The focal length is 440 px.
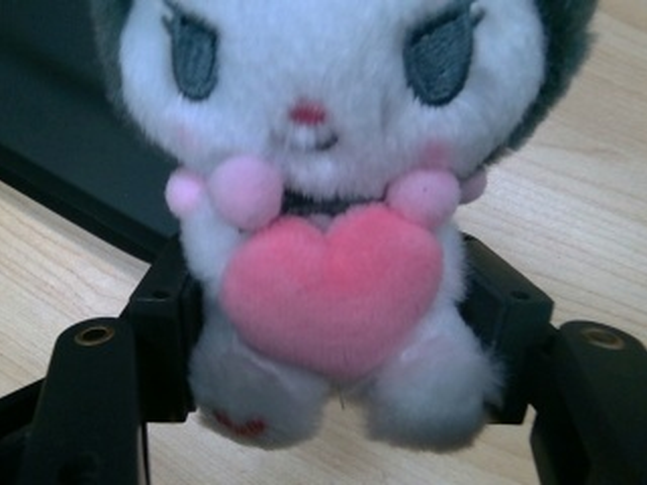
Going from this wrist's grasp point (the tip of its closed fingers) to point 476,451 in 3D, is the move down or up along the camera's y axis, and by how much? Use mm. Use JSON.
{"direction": "down", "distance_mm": 79}

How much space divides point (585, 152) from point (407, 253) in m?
0.17

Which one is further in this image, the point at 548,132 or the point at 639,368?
the point at 548,132

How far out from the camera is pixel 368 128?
64 mm

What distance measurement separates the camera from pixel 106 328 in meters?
0.07

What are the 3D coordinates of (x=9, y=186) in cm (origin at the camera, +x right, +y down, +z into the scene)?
(-15.7, -2.8, 20.3)

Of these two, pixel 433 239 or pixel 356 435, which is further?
pixel 356 435

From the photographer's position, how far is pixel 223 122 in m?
0.07

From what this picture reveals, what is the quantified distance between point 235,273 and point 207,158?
19mm

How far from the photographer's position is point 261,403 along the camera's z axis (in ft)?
0.23

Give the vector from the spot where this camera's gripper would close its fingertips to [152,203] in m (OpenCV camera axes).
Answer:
(-0.079, -0.027, 0.087)

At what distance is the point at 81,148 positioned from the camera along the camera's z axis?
7.97 inches

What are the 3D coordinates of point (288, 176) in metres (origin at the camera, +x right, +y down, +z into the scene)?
(-0.006, -0.010, 0.068)

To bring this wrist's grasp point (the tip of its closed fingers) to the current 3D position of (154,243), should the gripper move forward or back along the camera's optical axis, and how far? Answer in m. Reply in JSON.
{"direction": "forward", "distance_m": 0.082}

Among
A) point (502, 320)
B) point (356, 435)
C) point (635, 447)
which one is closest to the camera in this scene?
point (635, 447)

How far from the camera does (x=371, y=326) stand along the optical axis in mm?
67

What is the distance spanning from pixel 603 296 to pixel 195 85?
194 millimetres

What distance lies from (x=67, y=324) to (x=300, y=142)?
7.29 inches

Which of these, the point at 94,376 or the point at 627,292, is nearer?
the point at 94,376

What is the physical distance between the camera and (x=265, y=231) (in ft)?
0.23

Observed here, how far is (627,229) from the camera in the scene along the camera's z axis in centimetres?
19.7

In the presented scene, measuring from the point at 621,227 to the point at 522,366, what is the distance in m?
0.15

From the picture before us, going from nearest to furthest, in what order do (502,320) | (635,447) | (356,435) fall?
(635,447) → (502,320) → (356,435)

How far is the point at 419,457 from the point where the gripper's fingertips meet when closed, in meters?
0.12

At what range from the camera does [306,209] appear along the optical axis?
0.235ft

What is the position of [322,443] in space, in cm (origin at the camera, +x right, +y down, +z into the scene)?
(-0.1, 8.7, 19.0)

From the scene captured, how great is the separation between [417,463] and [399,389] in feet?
0.47
